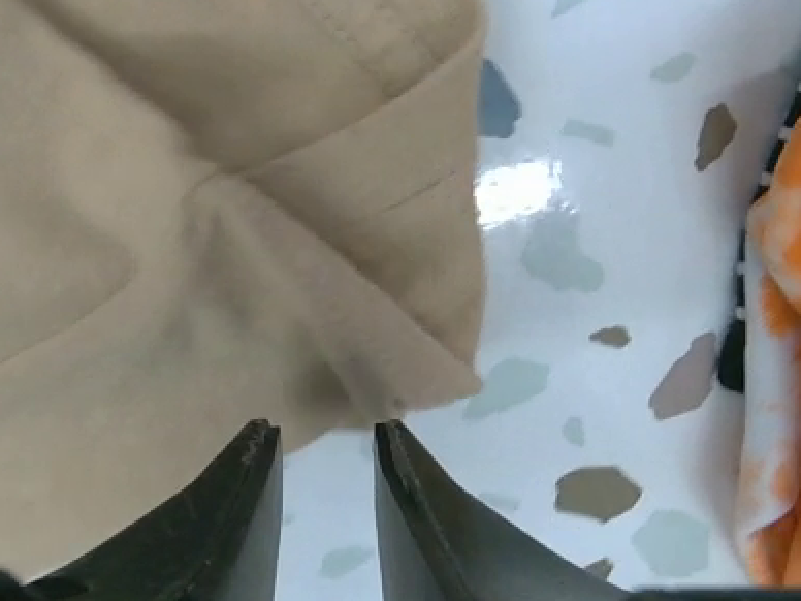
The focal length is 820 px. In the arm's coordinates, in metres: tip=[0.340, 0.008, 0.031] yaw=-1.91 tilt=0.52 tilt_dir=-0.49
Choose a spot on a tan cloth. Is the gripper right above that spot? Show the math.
Tan cloth: pixel (71, 141)
Where the gripper would land: (318, 398)
Gap right in the picture ≈ -0.044 m
Gap up in the picture ≈ 0.051 m
Picture right, in the arm's axes = (cos(yaw), sin(yaw)) = (cos(-1.91), sin(-1.91)) = (-0.333, -0.943)
Picture up, in the arm's axes = (-sin(yaw), cos(yaw)) = (0.943, -0.333)
Move = gap right × picture right + gap up × picture up = -0.044 × (-0.333, -0.943) + 0.051 × (0.943, -0.333) = (0.063, 0.025) m
New position = tip + move = (0.340, 0.008) + (0.063, 0.025) = (0.403, 0.033) m
Length of the move = √(0.063² + 0.025²) = 0.068 m
Lined up (within 0.02 m)? 0.068 ≥ 0.02, so no
